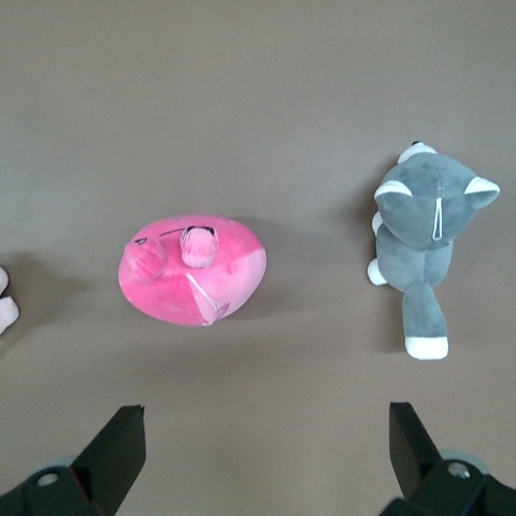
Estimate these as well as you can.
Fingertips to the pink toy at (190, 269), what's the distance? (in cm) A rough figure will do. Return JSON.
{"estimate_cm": 32}
